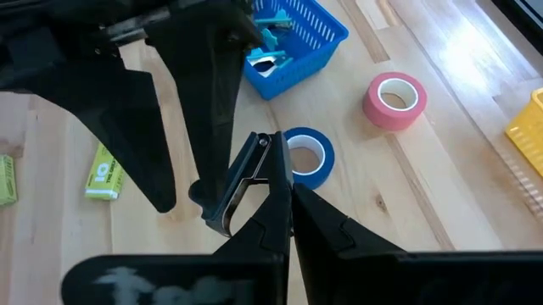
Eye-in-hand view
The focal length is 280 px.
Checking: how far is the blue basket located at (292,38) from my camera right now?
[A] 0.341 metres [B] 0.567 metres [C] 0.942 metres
[A]
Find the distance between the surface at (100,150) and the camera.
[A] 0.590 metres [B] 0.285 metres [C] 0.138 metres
[B]
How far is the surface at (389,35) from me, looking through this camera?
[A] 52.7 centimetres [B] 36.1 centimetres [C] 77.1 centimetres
[B]
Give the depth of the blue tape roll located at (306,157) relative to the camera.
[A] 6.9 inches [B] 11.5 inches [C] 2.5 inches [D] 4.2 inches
[B]
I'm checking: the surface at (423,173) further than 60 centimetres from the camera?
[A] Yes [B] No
[B]
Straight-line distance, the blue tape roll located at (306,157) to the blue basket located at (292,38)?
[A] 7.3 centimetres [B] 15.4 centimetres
[B]
